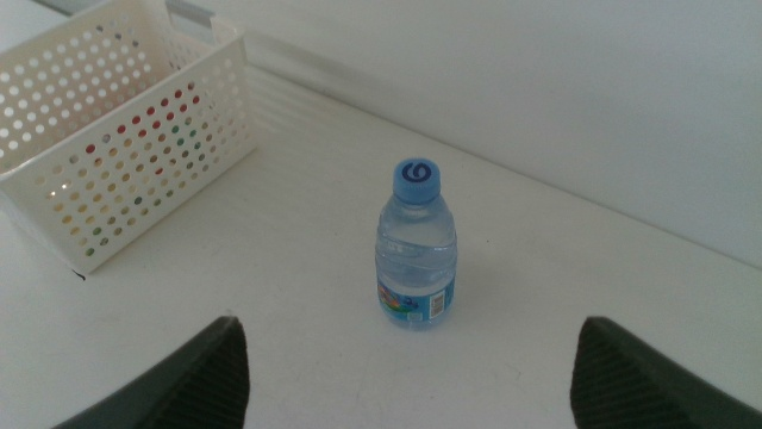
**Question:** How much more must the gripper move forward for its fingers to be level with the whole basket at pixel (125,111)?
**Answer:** Roughly 13.9 inches.

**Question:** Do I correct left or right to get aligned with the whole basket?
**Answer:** Left.

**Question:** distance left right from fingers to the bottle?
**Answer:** Right by 0.7 inches.

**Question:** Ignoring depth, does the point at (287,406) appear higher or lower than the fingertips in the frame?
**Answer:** Lower.

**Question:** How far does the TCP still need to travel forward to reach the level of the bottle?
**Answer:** Roughly 9.6 inches.

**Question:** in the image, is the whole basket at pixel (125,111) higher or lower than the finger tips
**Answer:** Higher.

